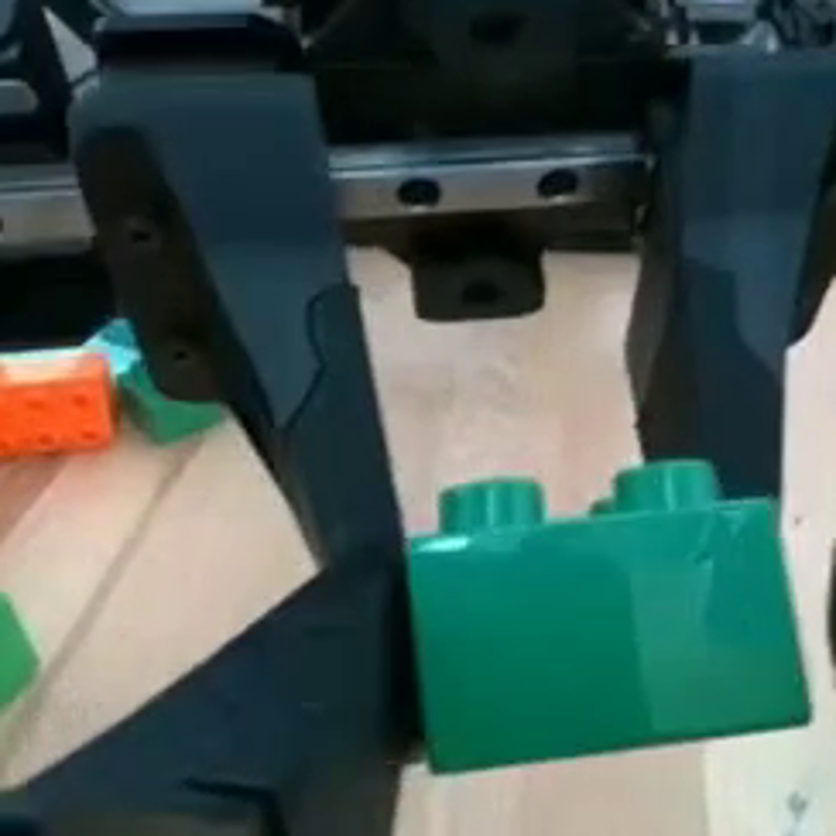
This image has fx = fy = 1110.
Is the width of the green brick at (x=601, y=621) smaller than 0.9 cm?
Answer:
no
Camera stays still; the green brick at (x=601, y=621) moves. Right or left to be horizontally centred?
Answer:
left
